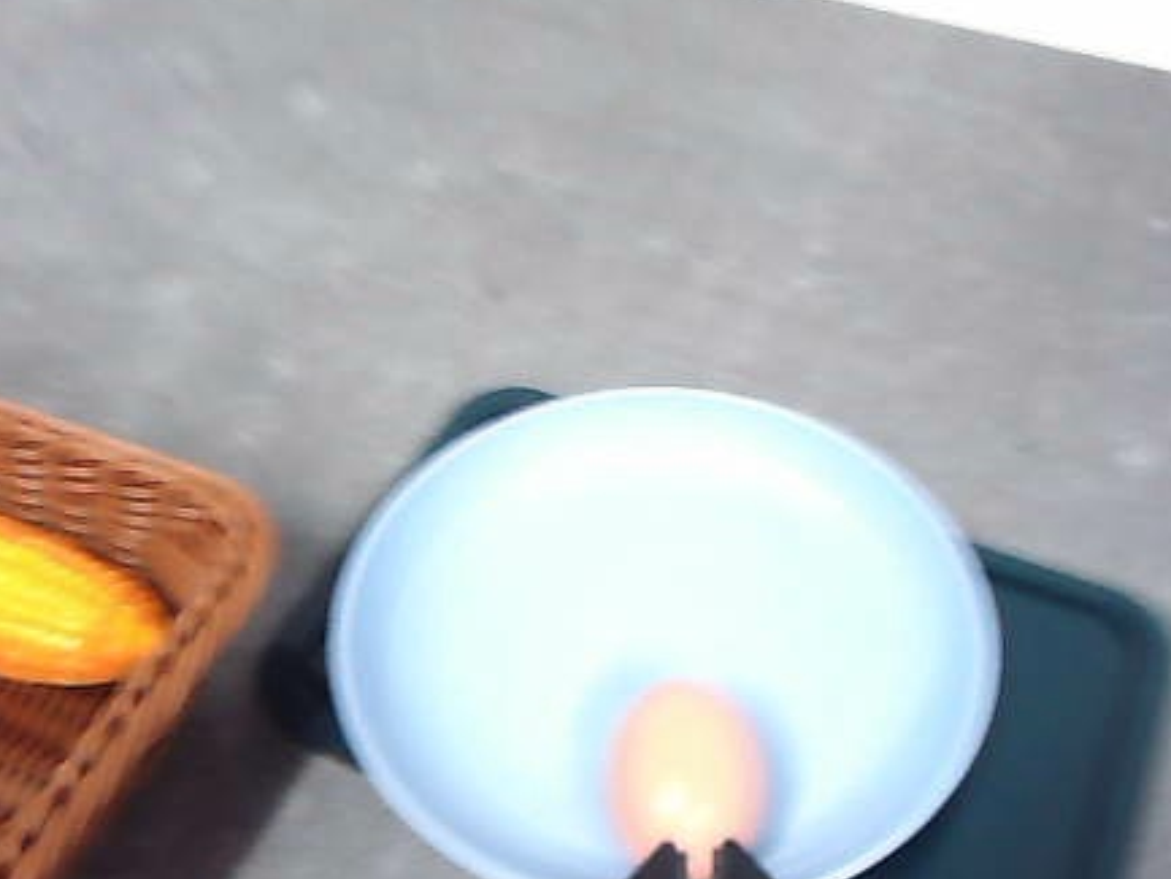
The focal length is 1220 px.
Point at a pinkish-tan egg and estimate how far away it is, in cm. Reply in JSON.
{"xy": [685, 755], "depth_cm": 32.8}
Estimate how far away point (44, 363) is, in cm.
47.6
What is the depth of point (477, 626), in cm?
39.4
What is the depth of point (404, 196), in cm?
55.0
